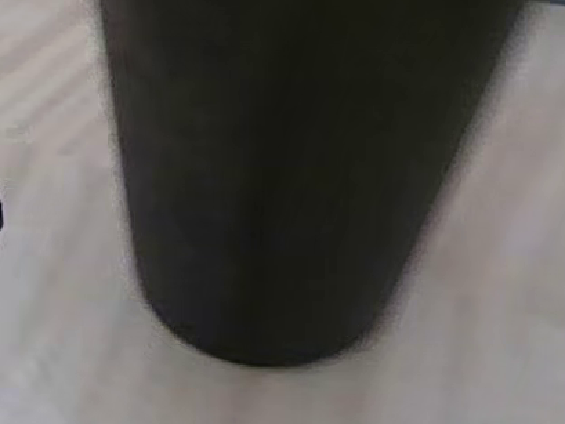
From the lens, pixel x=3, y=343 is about 215mm away.
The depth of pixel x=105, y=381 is 211mm.
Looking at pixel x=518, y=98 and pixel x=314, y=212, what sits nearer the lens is pixel x=314, y=212.
